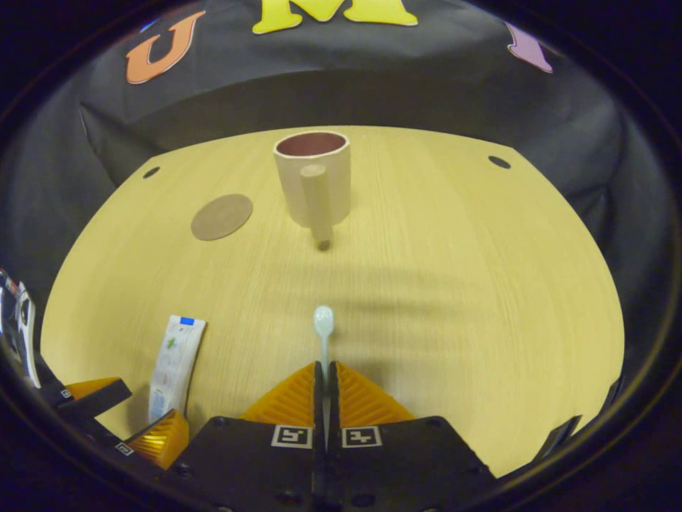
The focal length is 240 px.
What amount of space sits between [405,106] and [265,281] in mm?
533

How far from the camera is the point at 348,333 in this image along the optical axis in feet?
0.62

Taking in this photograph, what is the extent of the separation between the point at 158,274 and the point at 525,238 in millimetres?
484

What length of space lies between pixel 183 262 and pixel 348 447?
0.926ft

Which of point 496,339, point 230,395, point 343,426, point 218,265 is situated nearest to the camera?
point 343,426

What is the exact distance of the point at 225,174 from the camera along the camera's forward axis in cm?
38.2

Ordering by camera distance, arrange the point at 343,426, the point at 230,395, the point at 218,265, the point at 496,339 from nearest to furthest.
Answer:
the point at 343,426 < the point at 230,395 < the point at 496,339 < the point at 218,265

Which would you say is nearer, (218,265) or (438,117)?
(218,265)

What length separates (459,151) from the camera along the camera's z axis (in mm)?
422

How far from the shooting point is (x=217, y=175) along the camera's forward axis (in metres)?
0.39

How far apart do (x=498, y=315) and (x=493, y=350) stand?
41mm

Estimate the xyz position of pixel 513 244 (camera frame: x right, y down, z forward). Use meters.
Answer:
(0.221, -0.024, 0.249)

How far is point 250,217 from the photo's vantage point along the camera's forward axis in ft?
0.95

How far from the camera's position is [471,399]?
141 millimetres

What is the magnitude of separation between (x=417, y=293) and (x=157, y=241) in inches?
13.76

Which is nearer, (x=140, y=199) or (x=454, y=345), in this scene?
(x=454, y=345)

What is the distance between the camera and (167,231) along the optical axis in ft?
0.94

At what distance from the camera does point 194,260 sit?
0.808 ft

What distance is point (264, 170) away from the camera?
37.4cm

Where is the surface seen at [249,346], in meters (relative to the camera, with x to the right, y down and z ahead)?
(-0.078, 0.086, 0.180)

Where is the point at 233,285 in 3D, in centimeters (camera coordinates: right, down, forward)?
(-10.8, 3.2, 22.2)

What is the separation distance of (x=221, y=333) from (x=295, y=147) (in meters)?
0.24

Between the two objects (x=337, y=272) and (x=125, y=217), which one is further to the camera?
(x=125, y=217)
